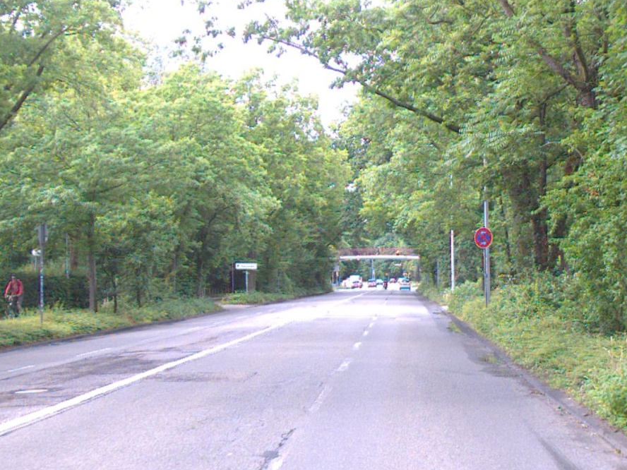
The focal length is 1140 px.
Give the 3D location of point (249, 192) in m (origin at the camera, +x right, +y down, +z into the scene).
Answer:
(-3.71, -2.39, 68.01)

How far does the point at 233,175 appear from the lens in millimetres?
57079

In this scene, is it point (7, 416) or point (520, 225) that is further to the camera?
point (520, 225)

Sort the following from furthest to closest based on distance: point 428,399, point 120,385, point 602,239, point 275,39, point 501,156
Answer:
1. point 275,39
2. point 501,156
3. point 602,239
4. point 120,385
5. point 428,399

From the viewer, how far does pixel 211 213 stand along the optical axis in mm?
63445

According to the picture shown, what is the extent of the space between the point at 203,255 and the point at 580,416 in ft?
169

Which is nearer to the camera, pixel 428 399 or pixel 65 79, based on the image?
pixel 428 399

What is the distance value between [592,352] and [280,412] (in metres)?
5.44

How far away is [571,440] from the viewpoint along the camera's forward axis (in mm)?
10657

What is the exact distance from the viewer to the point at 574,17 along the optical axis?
812 inches

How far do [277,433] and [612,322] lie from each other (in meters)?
10.7

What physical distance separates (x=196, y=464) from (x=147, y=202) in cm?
3809

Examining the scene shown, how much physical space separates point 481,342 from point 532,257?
3555 mm

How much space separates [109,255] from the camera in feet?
149

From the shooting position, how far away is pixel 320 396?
48.8 feet

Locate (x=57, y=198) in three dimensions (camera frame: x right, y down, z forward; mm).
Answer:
(-8678, -1153, 40034)

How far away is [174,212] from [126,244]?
11158mm

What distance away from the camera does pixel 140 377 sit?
17.9 metres

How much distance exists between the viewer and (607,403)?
11484 millimetres

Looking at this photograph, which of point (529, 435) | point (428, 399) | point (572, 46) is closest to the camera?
point (529, 435)

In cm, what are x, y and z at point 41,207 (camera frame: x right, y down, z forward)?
(-1011, -95, 4398)

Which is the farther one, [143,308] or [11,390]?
[143,308]

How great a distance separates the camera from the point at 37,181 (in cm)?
4350
